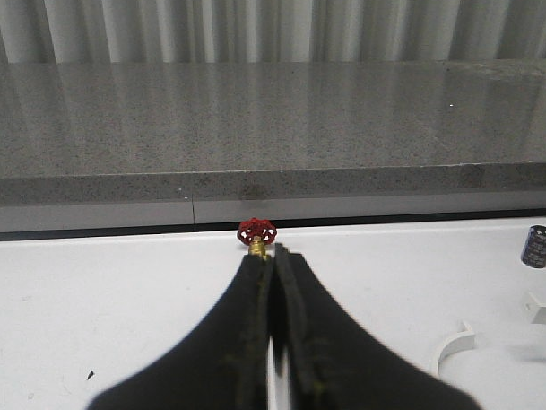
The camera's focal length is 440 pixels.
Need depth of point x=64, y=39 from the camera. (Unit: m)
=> 1.061
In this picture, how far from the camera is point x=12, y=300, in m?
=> 0.507
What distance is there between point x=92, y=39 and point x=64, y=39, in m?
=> 0.065
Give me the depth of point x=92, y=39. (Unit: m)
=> 1.085
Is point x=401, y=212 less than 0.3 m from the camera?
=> Nope
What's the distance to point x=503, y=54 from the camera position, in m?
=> 1.161
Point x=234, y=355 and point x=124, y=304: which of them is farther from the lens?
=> point x=124, y=304
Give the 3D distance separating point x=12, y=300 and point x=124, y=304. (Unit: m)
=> 0.128
